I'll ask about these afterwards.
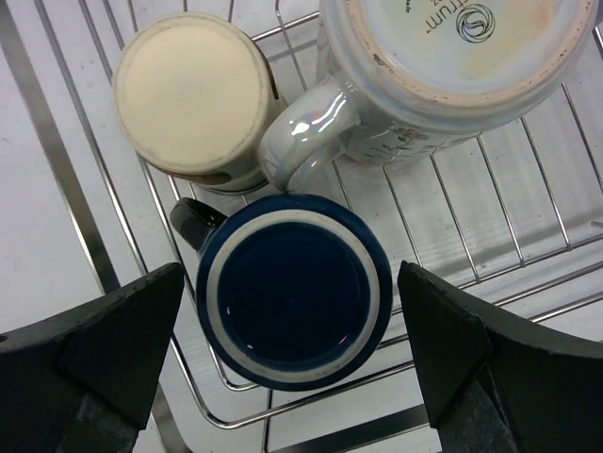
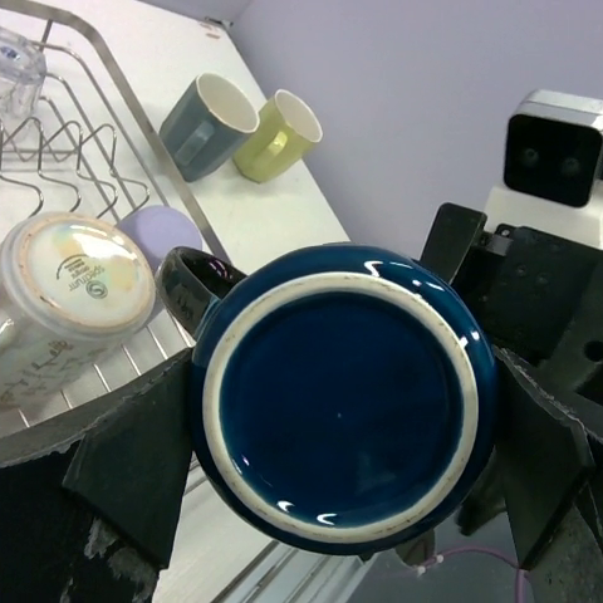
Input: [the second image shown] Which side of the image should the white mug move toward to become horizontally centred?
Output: Right
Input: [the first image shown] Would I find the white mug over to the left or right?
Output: Right
